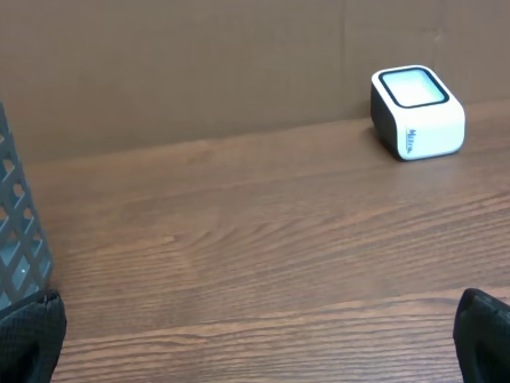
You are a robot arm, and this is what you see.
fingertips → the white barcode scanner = 44 centimetres
